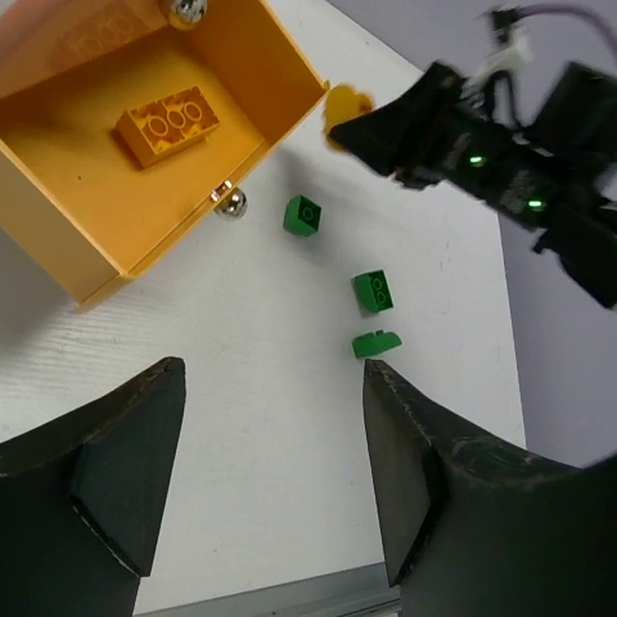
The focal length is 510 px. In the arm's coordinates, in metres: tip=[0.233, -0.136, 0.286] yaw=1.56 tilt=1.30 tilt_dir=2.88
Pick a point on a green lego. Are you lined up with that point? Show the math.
Green lego: at (304, 215)
Going straight down, the gripper lands at: (23, 431)
Error right in the picture ≈ 0.229 m
Error up in the picture ≈ 0.236 m
Picture right, in the arm's axes = (cos(yaw), sin(yaw)) = (cos(1.56), sin(1.56)) = (0.011, 1.000)
Picture up, in the arm's axes = (-sin(yaw), cos(yaw)) = (-1.000, 0.011)
Move = error right × picture right + error up × picture up = 0.229 × (0.011, 1.000) + 0.236 × (-1.000, 0.011) = (-0.233, 0.232) m
Target = tip + move = (0.233, -0.136) + (-0.233, 0.232) = (0.000, 0.096) m
Distance to move = √((-0.233)² + 0.232²) = 0.329 m
Lined up (within 0.02 m)? 0.329 ≥ 0.02, so no
